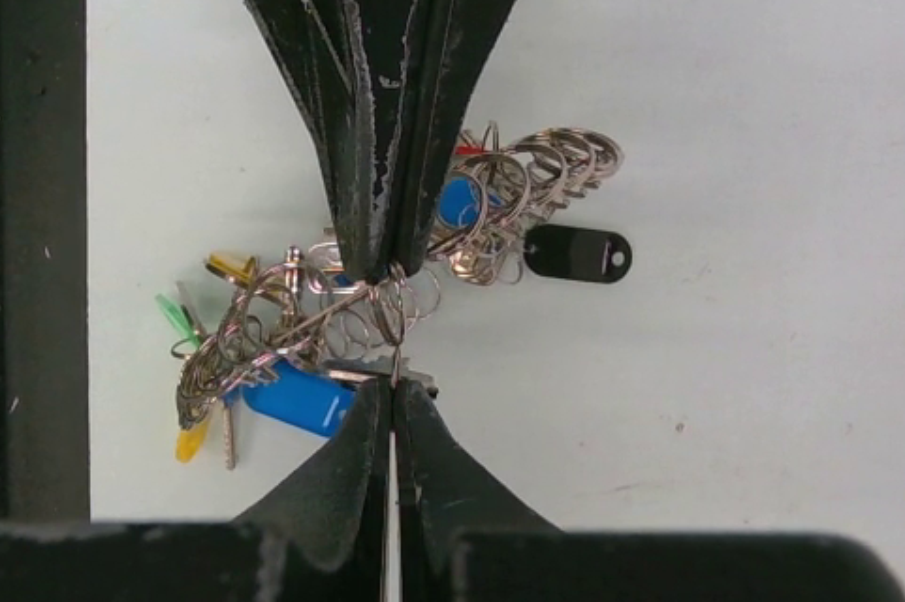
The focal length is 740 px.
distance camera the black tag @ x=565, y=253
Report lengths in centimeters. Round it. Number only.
31
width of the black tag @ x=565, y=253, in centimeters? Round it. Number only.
2
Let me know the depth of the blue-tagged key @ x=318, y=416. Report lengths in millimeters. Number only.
285
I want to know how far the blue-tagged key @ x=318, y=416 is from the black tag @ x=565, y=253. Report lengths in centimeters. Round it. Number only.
12
